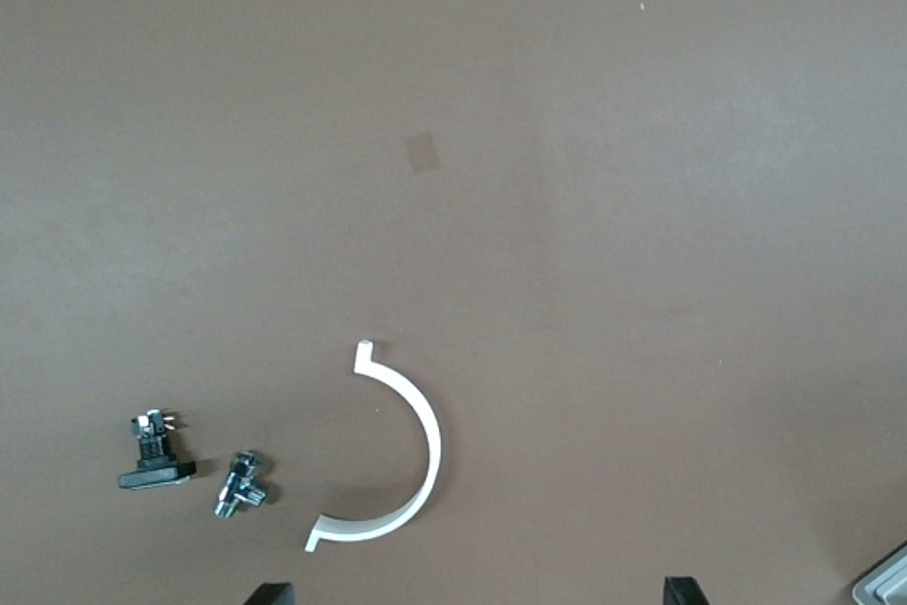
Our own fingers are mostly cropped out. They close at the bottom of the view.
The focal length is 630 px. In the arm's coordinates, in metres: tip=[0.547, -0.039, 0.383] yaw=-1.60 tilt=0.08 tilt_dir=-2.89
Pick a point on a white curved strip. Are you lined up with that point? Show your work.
White curved strip: pixel (434, 449)
Spot straight below the gripper: (499, 355)
Offset right in the picture ≈ -0.059 m
Offset up in the picture ≈ -0.082 m
Picture right, in the arm's axes = (cos(yaw), sin(yaw)) = (cos(-1.60), sin(-1.60)) = (-0.029, -1.000)
Picture up, in the arm's axes = (-sin(yaw), cos(yaw)) = (1.000, -0.029)
Move = offset right × picture right + offset up × picture up = -0.059 × (-0.029, -1.000) + (-0.082) × (1.000, -0.029) = (-0.080, 0.061) m
Goal = tip + move = (0.547, -0.039) + (-0.080, 0.061) = (0.467, 0.022) m
Length of the move = √((-0.080)² + 0.061²) = 0.101 m
Lined up (within 0.02 m)? 0.101 ≥ 0.02, so no
